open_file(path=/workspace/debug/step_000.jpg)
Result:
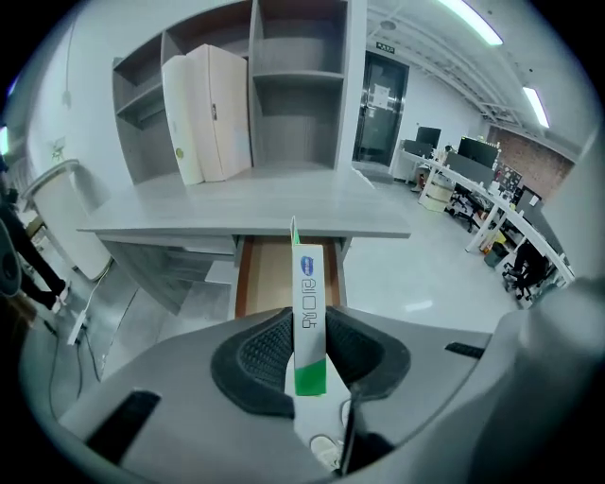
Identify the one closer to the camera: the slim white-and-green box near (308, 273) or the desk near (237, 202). slim white-and-green box
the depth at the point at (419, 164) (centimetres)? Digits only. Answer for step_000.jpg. 257.7
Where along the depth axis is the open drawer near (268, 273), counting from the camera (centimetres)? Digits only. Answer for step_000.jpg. 29.7
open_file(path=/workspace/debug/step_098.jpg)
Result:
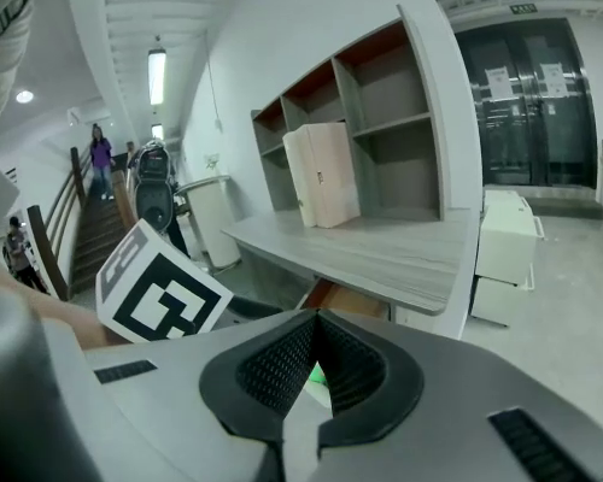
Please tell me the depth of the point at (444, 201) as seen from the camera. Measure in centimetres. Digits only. 37.2
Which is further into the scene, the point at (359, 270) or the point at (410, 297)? point at (359, 270)
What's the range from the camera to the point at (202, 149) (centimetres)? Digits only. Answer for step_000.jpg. 26.4
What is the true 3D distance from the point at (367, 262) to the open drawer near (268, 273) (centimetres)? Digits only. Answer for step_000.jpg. 104.0
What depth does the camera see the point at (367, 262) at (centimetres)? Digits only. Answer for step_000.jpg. 113.2
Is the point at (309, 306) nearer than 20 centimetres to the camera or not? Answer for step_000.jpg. Yes.
